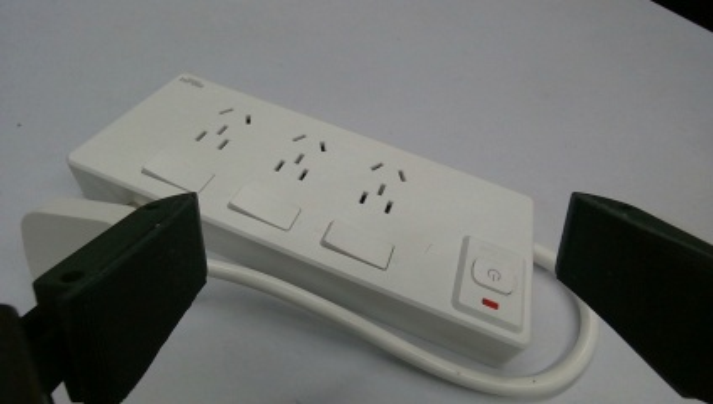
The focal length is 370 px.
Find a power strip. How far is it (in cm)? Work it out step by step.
Position in the image: (337, 209)
Endpoints: (117, 120), (530, 290)
Span in the image = √((530 - 117)² + (290 - 120)²) = 447 px
Physical span ≈ 20.8 cm
Depth = focal length · physical span / span in the image = 370 · 20.8 / 447 = 17.2 cm
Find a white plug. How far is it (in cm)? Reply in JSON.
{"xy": [58, 228], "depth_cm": 12.8}
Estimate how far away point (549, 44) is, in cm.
37.6
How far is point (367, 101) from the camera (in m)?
0.261
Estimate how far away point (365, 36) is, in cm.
32.1
